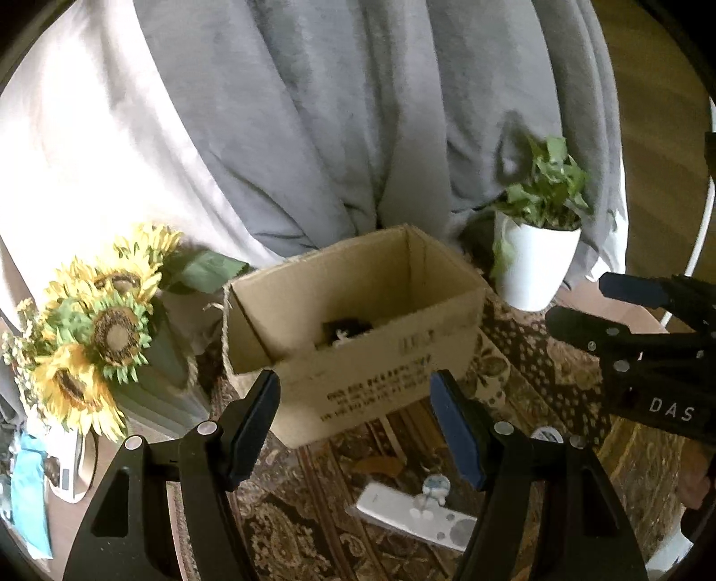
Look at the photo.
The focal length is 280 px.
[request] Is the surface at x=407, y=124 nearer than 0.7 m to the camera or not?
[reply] Yes
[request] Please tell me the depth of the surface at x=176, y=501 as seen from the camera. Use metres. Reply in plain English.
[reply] It's roughly 0.222 m from the lens.
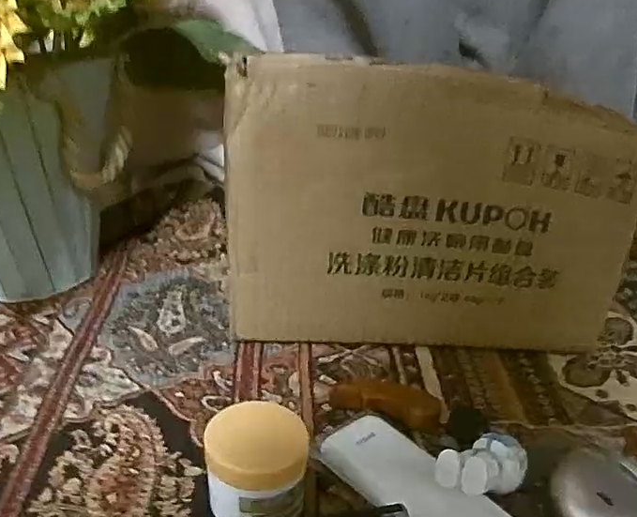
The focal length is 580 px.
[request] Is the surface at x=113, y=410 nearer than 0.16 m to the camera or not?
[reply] No
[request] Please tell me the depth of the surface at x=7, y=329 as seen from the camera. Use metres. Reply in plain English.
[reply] It's roughly 0.332 m from the lens.
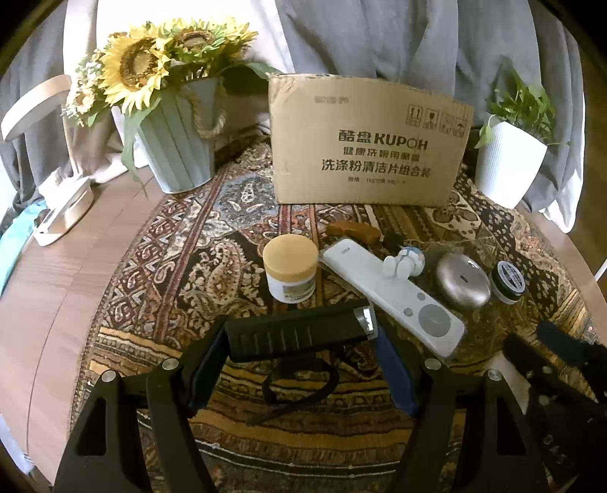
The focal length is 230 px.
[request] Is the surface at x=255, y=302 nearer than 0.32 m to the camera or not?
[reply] Yes
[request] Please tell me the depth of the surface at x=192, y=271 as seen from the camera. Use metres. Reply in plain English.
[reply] It's roughly 0.201 m from the lens.
